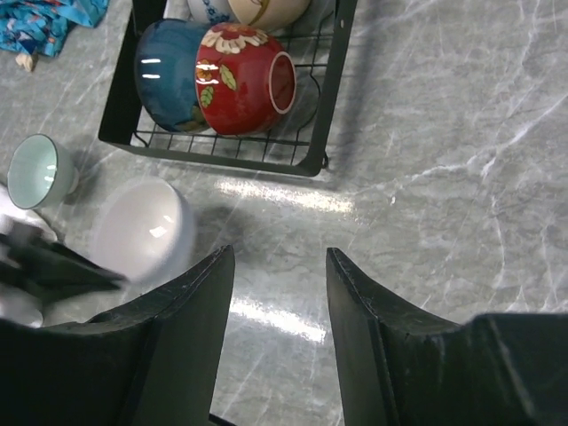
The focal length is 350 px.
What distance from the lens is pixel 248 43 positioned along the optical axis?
31.9 cm

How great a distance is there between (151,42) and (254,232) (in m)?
0.227

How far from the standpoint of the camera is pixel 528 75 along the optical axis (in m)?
0.327

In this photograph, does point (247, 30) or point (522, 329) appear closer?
point (522, 329)

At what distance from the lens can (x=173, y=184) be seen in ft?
1.556

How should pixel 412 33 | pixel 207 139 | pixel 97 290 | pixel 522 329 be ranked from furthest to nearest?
1. pixel 207 139
2. pixel 412 33
3. pixel 97 290
4. pixel 522 329

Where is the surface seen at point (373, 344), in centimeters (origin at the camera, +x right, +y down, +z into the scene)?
(1.5, 2.5, 6.4)

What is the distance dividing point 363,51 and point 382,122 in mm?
91

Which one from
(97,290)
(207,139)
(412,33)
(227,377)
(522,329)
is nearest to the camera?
(522,329)

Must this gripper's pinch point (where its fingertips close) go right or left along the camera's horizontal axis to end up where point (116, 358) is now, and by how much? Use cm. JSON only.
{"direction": "left", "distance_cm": 2.1}

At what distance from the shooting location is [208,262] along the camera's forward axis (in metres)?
0.123

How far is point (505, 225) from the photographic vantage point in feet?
1.042

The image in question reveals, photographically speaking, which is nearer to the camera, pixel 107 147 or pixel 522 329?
pixel 522 329

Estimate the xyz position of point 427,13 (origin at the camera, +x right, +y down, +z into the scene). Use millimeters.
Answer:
(147, -212, 372)

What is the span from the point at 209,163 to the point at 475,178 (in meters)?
0.288

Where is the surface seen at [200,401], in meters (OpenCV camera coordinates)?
(-0.026, 0.054, 0.098)

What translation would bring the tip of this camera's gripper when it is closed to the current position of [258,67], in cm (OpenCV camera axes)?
(-2.4, -15.0, 17.1)

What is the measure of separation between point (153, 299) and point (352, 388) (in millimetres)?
55

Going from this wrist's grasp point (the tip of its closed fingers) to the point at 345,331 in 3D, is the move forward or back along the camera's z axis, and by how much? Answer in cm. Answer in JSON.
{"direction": "back", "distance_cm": 5.4}

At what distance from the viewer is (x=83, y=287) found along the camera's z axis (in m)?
0.309

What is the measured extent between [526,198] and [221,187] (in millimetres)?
329

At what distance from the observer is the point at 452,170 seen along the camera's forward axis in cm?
34.1

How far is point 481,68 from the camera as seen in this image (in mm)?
344

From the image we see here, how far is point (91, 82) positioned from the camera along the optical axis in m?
0.569

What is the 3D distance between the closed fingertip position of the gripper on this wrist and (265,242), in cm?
26.1

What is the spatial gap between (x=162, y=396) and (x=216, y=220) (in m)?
0.374

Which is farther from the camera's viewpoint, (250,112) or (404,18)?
(404,18)
